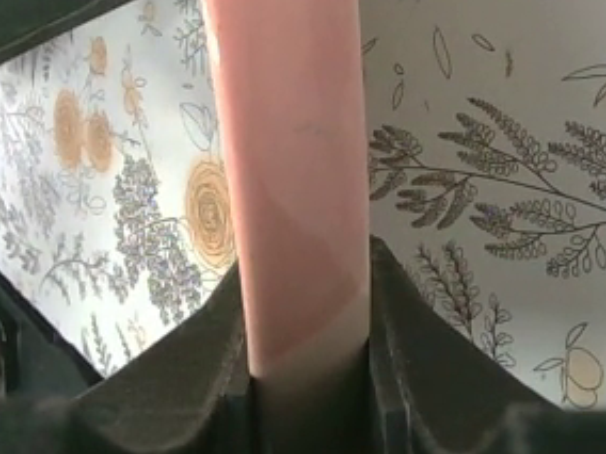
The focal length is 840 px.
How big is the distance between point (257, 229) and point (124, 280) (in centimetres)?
30.6

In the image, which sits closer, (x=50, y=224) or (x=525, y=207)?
(x=525, y=207)

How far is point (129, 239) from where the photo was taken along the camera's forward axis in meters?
0.373

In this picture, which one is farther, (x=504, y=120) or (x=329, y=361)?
(x=504, y=120)

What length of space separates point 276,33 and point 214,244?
23.4cm

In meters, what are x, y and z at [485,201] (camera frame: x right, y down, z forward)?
(0.043, -0.006, 0.197)

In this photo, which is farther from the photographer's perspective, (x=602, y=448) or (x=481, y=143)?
(x=481, y=143)

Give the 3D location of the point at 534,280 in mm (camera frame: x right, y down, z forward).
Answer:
(52, 12, 188)

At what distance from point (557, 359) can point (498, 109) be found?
5.7 cm

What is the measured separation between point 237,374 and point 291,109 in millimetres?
28

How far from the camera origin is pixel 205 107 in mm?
302

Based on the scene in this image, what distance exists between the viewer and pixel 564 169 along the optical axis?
0.177 m

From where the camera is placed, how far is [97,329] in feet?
1.367

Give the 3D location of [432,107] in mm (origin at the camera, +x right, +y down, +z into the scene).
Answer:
(32, -30, 207)

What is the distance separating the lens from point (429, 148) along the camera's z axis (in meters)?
0.210

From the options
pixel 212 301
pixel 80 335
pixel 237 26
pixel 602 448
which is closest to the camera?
pixel 602 448

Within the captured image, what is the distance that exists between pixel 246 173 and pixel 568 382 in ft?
0.411

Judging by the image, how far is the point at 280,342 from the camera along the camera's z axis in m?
0.093

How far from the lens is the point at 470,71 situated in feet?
0.641

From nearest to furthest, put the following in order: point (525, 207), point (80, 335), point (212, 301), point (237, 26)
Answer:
point (237, 26) → point (212, 301) → point (525, 207) → point (80, 335)

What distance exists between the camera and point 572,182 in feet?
0.577

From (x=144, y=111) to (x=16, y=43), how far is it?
14.3 cm

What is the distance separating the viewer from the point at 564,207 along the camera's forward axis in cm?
17.8
